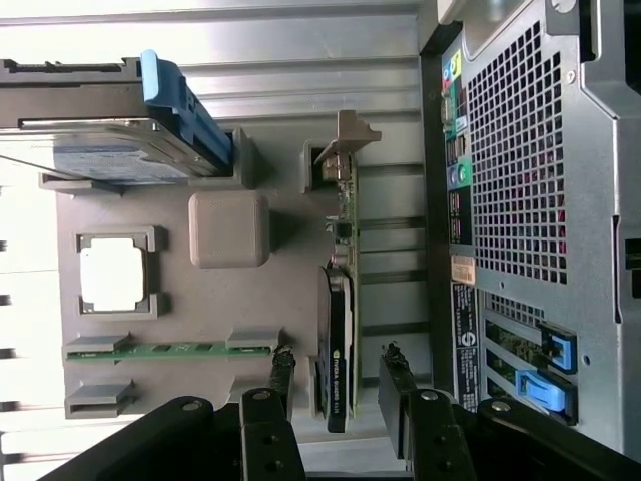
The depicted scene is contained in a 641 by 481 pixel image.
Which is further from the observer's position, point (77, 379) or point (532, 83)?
point (77, 379)

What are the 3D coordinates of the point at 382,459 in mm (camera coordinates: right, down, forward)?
(48, 165, 301)

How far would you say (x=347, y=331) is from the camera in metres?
0.214

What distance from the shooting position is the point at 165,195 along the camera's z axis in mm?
284

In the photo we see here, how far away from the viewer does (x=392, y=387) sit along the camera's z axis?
5.02 inches

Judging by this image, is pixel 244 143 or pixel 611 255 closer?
pixel 611 255

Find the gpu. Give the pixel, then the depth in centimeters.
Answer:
[342, 257], 22.0 centimeters

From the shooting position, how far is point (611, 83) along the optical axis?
14.0cm

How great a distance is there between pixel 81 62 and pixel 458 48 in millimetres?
265

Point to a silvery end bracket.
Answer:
(346, 139)

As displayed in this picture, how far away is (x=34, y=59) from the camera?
0.286 metres

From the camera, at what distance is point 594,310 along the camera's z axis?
0.139 metres

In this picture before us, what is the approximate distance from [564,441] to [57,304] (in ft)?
1.060

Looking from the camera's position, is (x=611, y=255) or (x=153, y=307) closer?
(x=611, y=255)

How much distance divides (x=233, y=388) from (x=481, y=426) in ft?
0.708

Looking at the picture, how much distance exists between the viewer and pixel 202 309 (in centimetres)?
29.0

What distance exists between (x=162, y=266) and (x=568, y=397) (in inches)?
10.02

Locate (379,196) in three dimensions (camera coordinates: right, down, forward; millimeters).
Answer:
(44, -36, 295)

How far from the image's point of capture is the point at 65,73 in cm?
13.5
